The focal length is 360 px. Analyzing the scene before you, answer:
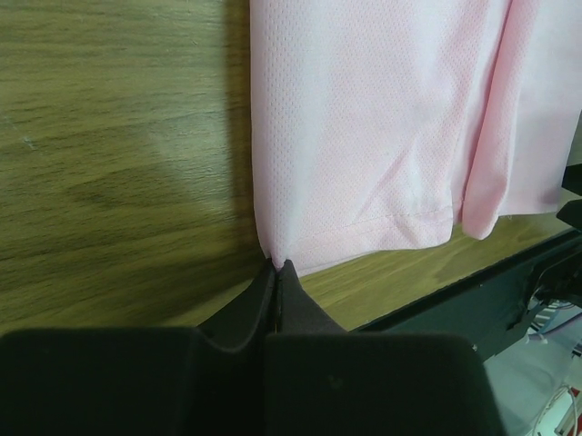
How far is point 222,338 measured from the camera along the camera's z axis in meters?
0.071

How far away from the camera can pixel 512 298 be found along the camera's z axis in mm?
346

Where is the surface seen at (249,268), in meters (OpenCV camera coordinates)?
(-0.018, 0.019, 0.148)

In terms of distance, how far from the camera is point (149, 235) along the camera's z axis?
11.8cm

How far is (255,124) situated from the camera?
0.393 ft

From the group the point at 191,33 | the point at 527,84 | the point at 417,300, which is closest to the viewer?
the point at 191,33

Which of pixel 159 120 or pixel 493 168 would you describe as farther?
pixel 493 168

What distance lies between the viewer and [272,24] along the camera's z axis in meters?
0.106

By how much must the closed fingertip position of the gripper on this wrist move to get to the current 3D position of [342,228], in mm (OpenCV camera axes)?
(28, -16, 12)

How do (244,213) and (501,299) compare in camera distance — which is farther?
(501,299)

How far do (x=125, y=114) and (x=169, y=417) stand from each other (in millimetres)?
91

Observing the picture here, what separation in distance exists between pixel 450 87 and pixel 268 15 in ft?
0.320

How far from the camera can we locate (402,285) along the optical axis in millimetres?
224

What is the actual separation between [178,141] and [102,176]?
2.4 cm

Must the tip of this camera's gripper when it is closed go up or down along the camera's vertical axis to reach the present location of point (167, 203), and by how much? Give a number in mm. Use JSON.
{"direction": "up", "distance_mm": 25}

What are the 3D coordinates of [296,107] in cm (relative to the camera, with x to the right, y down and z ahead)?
(0.1, -3.9, 12.1)

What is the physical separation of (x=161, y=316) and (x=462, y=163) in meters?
0.170

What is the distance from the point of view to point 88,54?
89 millimetres

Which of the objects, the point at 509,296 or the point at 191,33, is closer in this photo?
the point at 191,33

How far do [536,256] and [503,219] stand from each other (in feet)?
0.340

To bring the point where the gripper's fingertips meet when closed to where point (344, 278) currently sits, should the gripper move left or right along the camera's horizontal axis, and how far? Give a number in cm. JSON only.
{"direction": "right", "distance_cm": 3.3}

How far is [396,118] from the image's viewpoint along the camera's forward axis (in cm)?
15.3

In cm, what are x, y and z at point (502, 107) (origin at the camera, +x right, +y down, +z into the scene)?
(10.8, -5.9, 18.2)

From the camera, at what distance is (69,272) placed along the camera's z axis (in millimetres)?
109

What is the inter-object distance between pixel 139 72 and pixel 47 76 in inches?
0.85

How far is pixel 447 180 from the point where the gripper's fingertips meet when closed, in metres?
0.102

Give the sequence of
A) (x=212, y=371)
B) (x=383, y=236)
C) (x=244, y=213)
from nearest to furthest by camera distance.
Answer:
(x=212, y=371), (x=244, y=213), (x=383, y=236)
